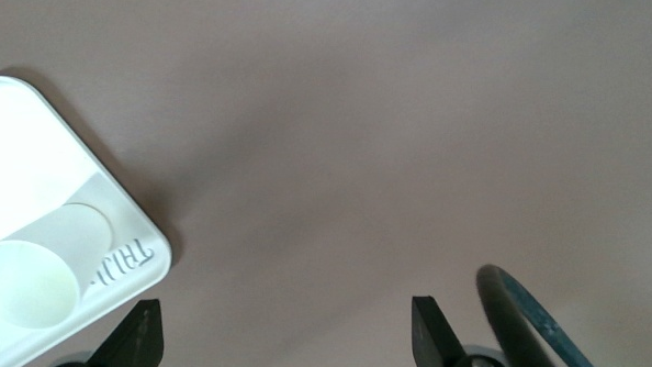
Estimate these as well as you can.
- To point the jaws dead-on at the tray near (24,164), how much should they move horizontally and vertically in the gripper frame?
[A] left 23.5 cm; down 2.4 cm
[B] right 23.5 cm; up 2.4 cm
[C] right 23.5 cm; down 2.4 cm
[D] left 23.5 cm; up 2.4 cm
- D
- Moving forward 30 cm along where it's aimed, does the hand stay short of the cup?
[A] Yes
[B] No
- B
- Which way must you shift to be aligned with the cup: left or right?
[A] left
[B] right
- A
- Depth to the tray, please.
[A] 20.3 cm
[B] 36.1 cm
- B
